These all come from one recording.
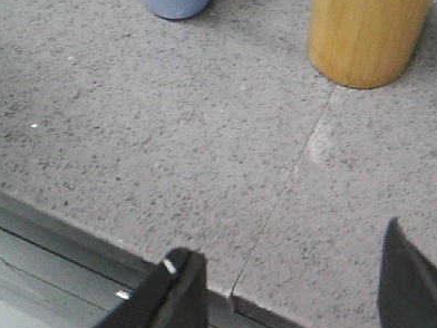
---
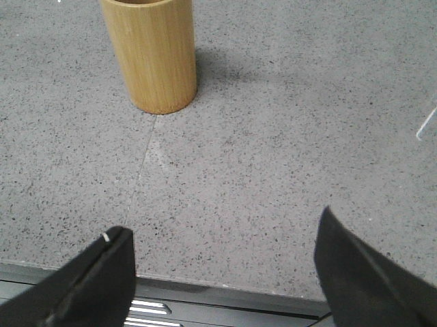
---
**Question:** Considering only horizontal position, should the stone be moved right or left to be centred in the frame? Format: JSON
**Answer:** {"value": "right"}

